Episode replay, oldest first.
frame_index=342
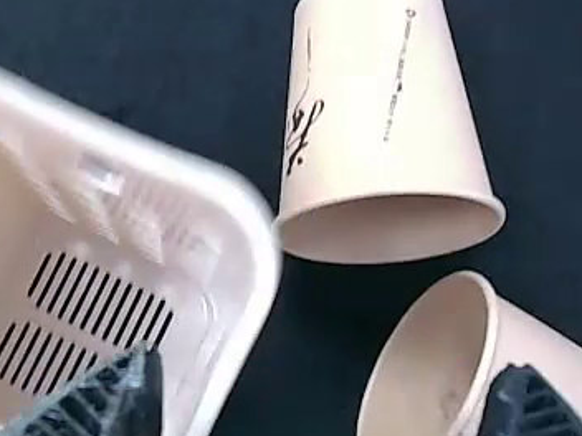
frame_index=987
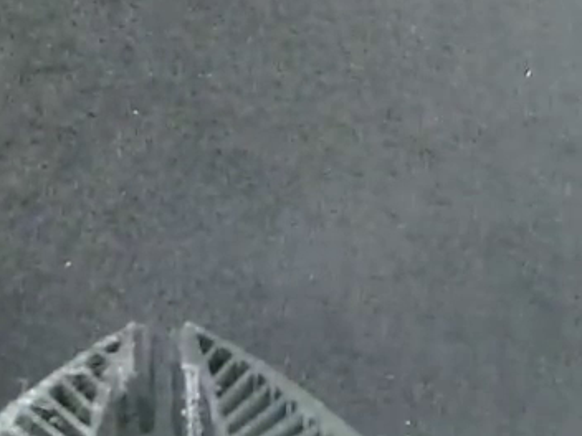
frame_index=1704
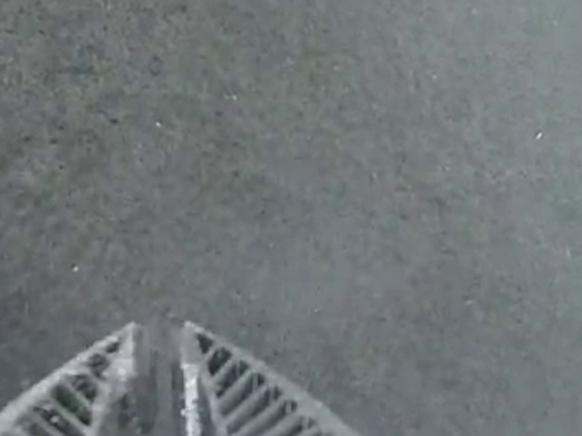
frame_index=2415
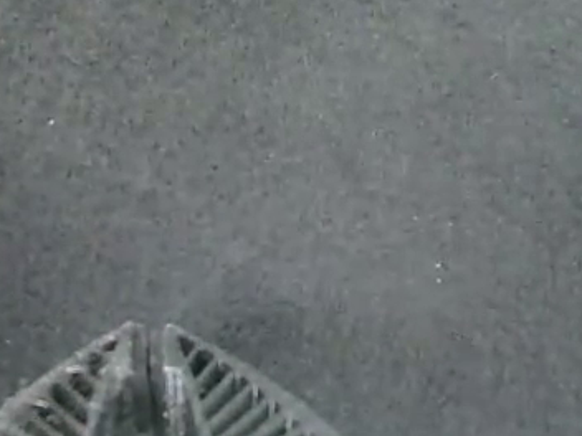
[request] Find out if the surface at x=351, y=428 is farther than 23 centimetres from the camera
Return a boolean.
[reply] False
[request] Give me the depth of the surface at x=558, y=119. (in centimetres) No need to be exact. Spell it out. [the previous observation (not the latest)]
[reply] Twenty-four centimetres.
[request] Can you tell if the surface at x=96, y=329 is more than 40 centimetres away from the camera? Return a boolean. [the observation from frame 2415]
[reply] False
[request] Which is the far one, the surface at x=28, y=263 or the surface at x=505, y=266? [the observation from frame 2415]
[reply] The surface at x=505, y=266.
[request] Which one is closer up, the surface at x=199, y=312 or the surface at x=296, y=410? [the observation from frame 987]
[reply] The surface at x=296, y=410.
